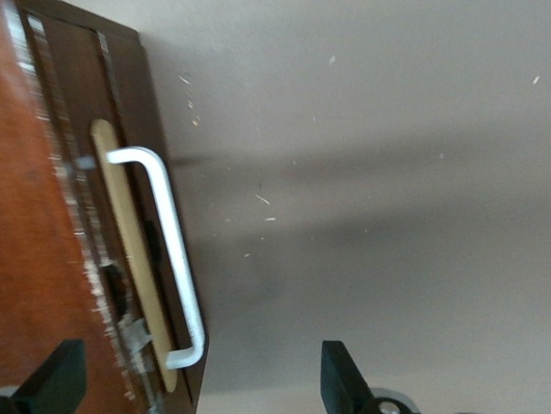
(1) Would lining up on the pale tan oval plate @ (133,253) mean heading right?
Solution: no
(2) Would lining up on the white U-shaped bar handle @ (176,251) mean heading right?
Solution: no
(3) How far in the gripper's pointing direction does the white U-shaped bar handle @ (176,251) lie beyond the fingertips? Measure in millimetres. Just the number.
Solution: 103
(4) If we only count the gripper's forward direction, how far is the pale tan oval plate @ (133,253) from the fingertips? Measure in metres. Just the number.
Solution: 0.103
